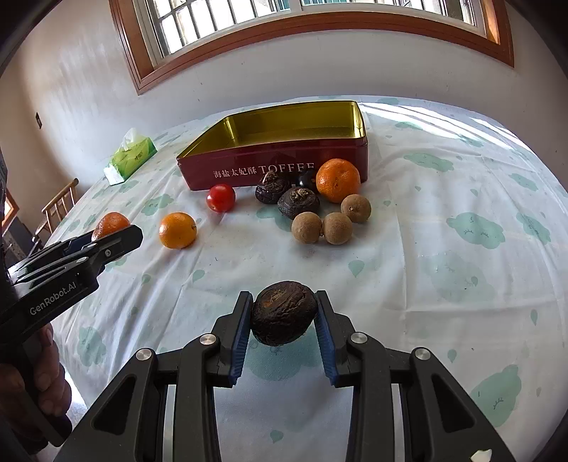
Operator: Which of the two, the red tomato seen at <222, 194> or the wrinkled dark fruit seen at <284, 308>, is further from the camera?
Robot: That would be the red tomato.
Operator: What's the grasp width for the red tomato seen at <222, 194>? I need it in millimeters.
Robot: It measures about 30 millimeters.
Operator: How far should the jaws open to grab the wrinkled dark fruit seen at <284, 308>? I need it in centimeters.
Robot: I'd put it at 3 centimeters.
